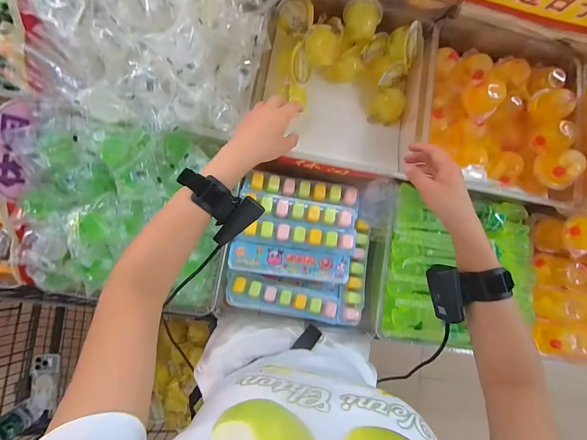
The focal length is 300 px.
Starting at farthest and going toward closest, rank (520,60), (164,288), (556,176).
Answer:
1. (520,60)
2. (556,176)
3. (164,288)

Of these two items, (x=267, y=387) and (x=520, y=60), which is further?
(x=520, y=60)

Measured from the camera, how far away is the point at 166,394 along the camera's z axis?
772mm

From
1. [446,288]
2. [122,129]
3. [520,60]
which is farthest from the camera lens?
[520,60]

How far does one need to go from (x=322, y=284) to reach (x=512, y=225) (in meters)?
0.372

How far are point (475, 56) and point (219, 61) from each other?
0.479 metres

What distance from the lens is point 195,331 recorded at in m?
0.783

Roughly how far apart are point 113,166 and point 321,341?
415 millimetres

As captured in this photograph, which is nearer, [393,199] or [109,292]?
[109,292]

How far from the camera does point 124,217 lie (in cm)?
44.0

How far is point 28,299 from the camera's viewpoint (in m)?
0.790

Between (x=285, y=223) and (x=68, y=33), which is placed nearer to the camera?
(x=68, y=33)

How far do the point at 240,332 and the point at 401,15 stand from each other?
626 mm

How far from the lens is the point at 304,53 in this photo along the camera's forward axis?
0.526 metres

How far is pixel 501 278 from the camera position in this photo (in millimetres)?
349

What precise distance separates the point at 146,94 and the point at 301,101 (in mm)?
257

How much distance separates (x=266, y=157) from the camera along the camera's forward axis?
387 mm

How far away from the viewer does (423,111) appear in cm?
51.6

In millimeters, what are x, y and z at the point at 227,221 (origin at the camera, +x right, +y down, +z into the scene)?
(-81, 2, 365)

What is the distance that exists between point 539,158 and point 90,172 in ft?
2.469

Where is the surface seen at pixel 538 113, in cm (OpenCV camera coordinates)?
(45.3, -19.6, 54.8)

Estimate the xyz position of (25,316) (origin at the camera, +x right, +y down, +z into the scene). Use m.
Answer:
(-0.713, 0.257, 0.788)

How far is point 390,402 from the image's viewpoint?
0.276 m
